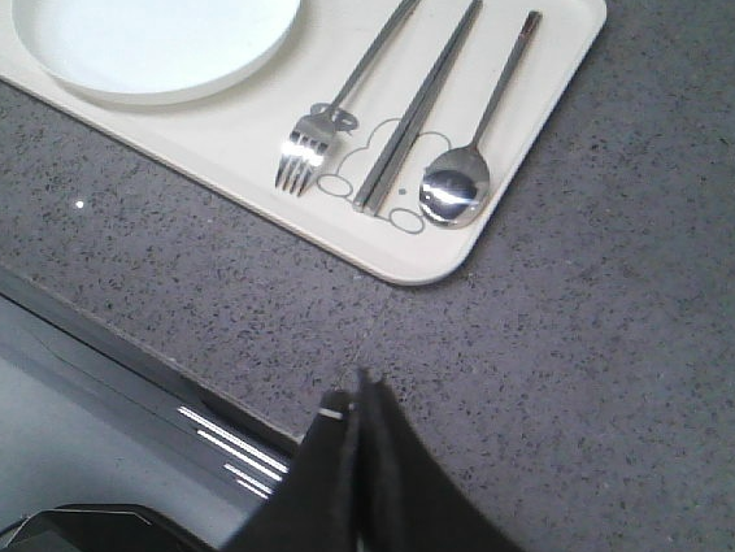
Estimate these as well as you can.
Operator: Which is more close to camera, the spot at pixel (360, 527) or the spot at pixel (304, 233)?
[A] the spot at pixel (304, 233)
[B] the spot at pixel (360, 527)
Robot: B
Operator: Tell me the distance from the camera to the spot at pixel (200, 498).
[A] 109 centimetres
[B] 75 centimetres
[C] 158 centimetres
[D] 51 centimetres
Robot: A
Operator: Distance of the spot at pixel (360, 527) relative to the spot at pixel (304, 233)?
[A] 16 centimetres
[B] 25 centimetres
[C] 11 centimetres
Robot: B
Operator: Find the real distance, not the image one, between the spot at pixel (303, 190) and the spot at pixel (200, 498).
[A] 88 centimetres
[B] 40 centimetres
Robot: A
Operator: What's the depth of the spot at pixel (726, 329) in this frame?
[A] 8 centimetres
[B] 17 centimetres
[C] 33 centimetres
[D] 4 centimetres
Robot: C
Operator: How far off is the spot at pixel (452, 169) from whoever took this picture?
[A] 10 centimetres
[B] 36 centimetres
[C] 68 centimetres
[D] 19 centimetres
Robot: B
